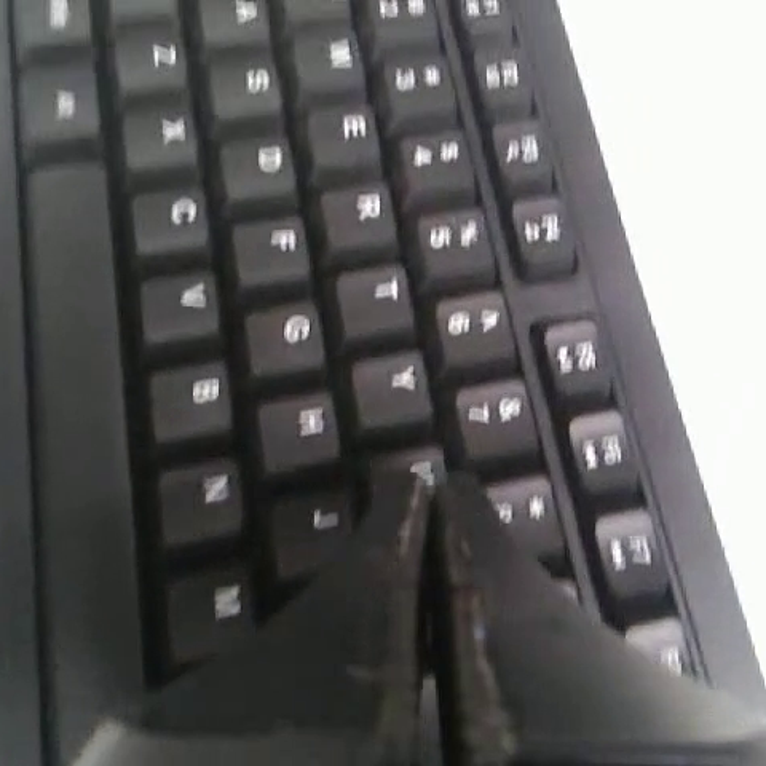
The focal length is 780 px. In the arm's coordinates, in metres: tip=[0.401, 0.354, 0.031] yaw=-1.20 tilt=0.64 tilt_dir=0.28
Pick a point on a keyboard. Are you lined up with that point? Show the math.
Keyboard: at (272, 254)
Going straight down, the gripper lands at: (417, 572)
Offset right in the image ~ -0.031 m
Offset up in the image ~ 0.062 m
Image right, in the arm's axes = (cos(yaw), sin(yaw)) = (cos(-1.20), sin(-1.20)) = (0.362, -0.932)
Image up, in the arm's axes = (-sin(yaw), cos(yaw)) = (0.932, 0.362)
Move = offset right * image right + offset up * image up = -0.031 * (0.362, -0.932) + 0.062 * (0.932, 0.362) = (0.047, 0.051) m
New position = tip + move = (0.401, 0.354) + (0.047, 0.051) = (0.448, 0.405) m
Length of the move = sqrt(0.047**2 + 0.051**2) = 0.069 m
Lined up (within 0.02 m)? 0.069 >= 0.02, so no
